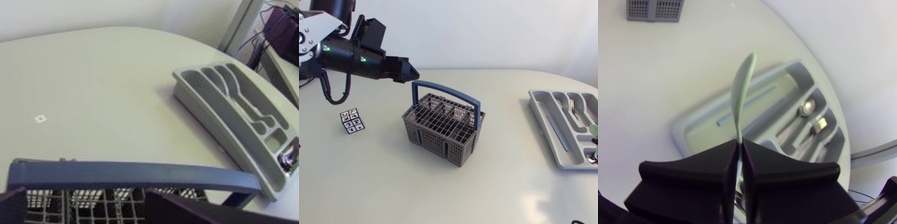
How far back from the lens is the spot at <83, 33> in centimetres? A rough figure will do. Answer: 72 centimeters
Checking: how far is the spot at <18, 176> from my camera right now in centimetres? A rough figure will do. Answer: 16 centimeters
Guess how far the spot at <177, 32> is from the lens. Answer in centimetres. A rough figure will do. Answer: 114 centimeters
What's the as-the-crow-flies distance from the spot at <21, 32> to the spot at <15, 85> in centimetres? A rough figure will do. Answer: 21 centimeters
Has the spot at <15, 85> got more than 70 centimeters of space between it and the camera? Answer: no
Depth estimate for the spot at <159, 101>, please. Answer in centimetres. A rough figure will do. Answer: 62 centimeters
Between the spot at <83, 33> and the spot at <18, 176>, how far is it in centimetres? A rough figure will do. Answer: 63 centimeters
